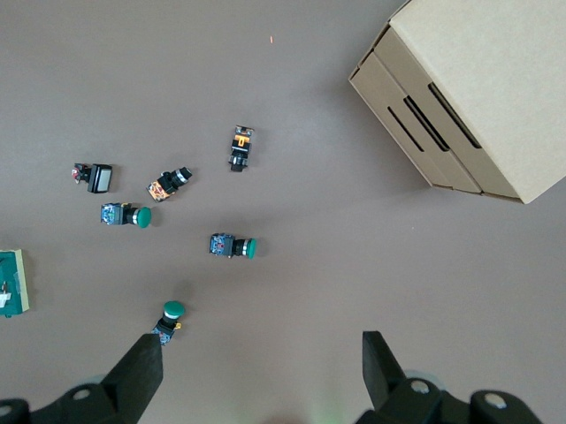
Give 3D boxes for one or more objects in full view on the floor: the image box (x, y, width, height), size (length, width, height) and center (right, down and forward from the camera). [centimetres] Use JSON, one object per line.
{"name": "small black device", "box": [229, 125, 26, 47], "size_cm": [7.6, 3.2, 3.5], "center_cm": [-7.0, -10.7, 59.0]}
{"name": "small black device", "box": [72, 163, 40, 30], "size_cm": [6.5, 5.1, 3.2], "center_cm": [-33.7, -6.5, 60.3]}
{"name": "small black device", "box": [101, 202, 50, 26], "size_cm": [7.9, 3.7, 3.2], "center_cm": [-27.8, 0.4, 61.2]}

